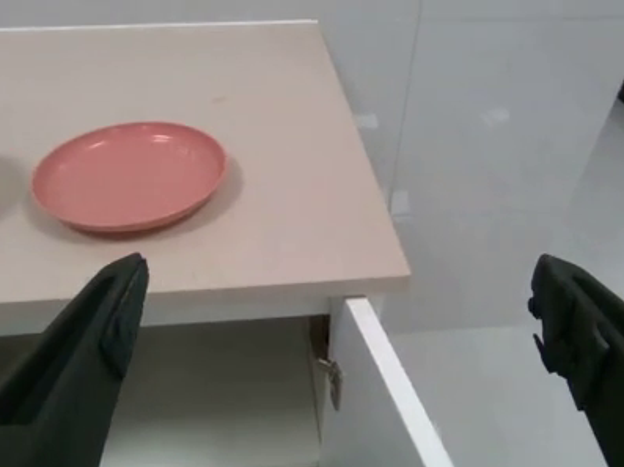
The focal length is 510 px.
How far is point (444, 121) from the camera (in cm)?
96.3
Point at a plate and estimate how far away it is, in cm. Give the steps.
Location: (128, 173)
Endpoints: (31, 184), (226, 174)
Size in the image = sqrt((226 - 31)^2 + (184 - 174)^2) = 195 px
Physical size: about 16.7 cm
Depth = focal length * physical size / size in the image = 510 * 16.7 / 195 = 43.7 cm
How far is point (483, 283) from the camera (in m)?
1.316
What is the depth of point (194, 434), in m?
0.678
